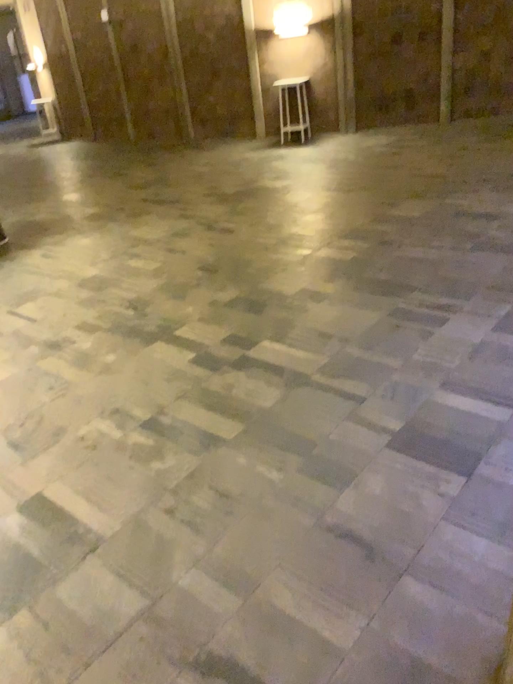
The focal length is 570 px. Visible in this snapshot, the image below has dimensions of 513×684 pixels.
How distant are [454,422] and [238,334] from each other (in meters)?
1.86

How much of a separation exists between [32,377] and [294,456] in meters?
2.22

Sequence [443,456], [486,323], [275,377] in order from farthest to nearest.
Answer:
[486,323] > [275,377] > [443,456]

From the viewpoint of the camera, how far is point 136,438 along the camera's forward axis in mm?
3379

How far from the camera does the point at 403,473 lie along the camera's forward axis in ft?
9.35

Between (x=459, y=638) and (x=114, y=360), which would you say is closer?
(x=459, y=638)

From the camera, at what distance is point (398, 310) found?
4.53 m

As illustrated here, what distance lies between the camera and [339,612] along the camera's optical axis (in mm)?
2207

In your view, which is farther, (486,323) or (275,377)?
(486,323)

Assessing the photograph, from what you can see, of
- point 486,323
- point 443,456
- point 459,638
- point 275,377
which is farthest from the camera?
point 486,323

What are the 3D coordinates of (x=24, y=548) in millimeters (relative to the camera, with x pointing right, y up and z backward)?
(-1101, -1015, -2703)

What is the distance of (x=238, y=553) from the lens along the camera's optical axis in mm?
2531

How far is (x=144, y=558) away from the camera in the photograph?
2.55 meters

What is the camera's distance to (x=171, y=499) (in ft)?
9.43

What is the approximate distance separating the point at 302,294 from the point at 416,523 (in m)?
2.75

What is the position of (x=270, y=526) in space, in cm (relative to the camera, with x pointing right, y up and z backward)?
(7, -89, -265)

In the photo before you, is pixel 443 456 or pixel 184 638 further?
pixel 443 456

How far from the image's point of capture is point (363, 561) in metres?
2.41

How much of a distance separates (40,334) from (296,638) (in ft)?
11.9

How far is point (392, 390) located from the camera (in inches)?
138

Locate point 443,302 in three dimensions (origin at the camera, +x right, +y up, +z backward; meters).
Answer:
(1.51, 0.26, -4.57)

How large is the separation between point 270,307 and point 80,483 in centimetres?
230

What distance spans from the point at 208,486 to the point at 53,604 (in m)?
0.89
